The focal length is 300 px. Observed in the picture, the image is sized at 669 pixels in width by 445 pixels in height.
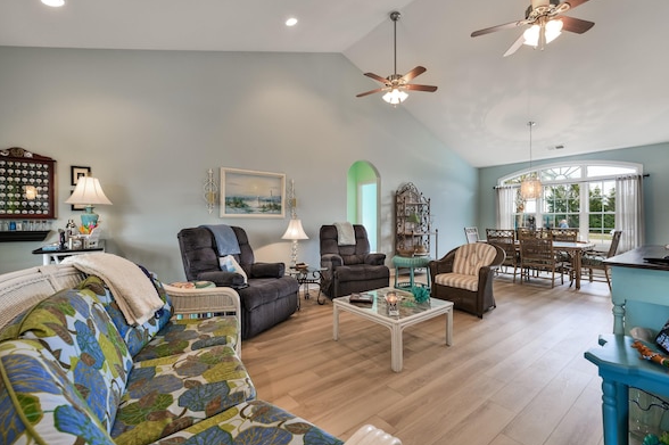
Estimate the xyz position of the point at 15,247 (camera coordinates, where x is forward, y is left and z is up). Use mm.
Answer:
(3107, 3368, -262)

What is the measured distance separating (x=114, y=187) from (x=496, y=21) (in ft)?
17.0

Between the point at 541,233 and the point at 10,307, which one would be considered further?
the point at 541,233

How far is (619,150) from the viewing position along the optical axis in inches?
233

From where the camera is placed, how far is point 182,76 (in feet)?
12.6

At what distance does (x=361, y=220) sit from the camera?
7.19 metres

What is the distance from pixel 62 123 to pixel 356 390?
4056mm

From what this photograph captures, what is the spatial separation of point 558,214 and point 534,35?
18.3 ft

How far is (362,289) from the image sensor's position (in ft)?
13.6

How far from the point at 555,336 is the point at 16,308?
12.9ft

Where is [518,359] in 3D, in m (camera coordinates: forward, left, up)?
(2.49, -1.53, -1.13)

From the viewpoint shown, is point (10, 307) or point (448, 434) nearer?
point (10, 307)

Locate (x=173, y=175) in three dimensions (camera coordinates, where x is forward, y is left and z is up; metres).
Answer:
(3.80, 2.08, 0.60)

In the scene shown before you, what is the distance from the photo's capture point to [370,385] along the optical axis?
6.90 feet

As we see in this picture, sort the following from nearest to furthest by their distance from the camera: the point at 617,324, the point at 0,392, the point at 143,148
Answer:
1. the point at 0,392
2. the point at 617,324
3. the point at 143,148

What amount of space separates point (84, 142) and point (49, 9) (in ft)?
4.19

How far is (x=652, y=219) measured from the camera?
5543 millimetres

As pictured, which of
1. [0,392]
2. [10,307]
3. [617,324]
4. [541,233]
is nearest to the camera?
[0,392]

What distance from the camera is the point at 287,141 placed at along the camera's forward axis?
15.3 ft

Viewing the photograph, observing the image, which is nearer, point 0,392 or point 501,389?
point 0,392

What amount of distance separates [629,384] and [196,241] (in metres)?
3.41

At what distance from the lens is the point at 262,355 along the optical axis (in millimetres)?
2548

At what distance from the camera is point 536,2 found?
7.75 feet
